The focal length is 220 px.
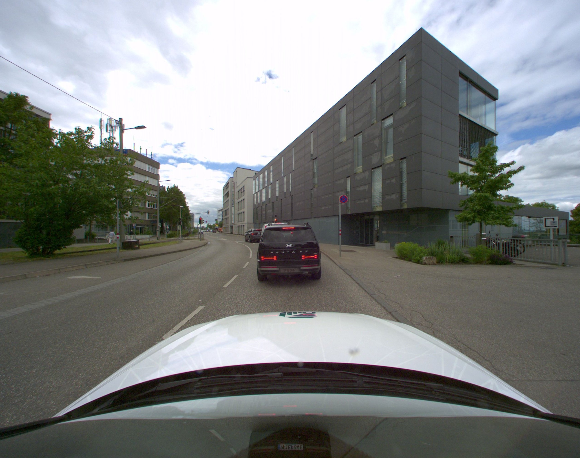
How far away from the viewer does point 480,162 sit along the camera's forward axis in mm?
10239

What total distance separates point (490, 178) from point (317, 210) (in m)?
15.5

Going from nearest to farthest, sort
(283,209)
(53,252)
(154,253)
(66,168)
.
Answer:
1. (66,168)
2. (53,252)
3. (154,253)
4. (283,209)

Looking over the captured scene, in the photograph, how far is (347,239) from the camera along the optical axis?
20.9m

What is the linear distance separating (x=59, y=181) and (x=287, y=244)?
14042 mm

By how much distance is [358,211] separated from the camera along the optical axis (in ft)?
58.3

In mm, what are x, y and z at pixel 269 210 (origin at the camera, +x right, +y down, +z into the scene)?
(-3466, -3131, 39015)

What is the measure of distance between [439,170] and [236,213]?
62.9 m

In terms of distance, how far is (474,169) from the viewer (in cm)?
984

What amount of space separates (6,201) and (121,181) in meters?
4.37

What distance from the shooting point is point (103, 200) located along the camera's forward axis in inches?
441

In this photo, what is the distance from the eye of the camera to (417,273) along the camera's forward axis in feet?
22.8

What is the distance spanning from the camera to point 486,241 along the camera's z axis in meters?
11.6

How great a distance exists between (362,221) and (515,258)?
1189cm

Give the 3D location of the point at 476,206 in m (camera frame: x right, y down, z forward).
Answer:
(8.14, -0.96, 9.47)

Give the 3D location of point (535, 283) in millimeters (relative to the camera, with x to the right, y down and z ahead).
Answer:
(6549, 1437, 5769)

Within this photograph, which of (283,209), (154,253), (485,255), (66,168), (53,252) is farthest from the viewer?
(283,209)

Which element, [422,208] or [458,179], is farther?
[422,208]

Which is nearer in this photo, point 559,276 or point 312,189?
point 559,276

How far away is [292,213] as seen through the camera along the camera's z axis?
30162 mm

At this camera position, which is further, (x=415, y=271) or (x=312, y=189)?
(x=312, y=189)

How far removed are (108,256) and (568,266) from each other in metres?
21.7

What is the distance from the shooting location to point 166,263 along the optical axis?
11.2 metres
